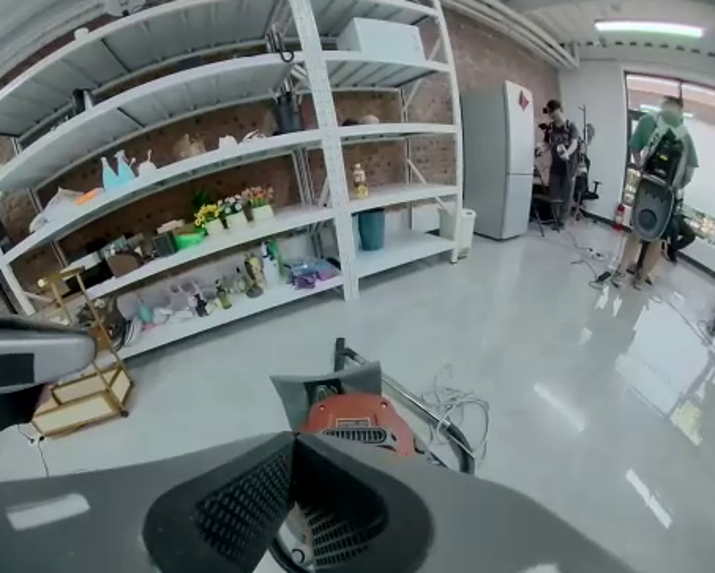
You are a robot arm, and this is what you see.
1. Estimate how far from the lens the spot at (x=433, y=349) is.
About 113cm.
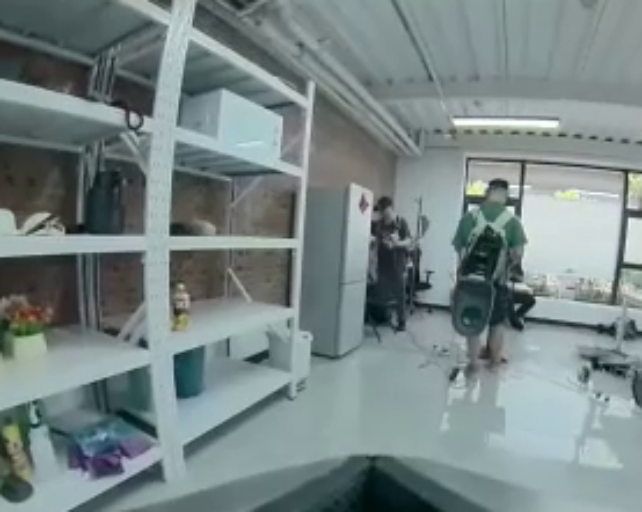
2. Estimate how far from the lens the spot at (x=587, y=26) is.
About 196cm.
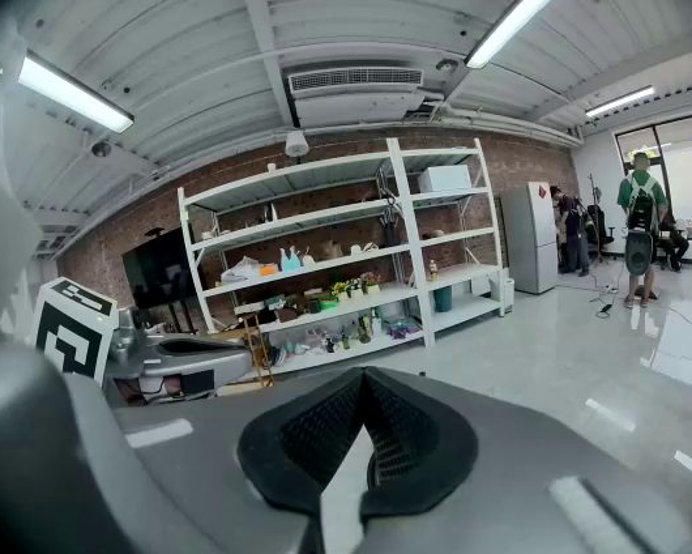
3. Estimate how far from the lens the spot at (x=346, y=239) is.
About 218cm.
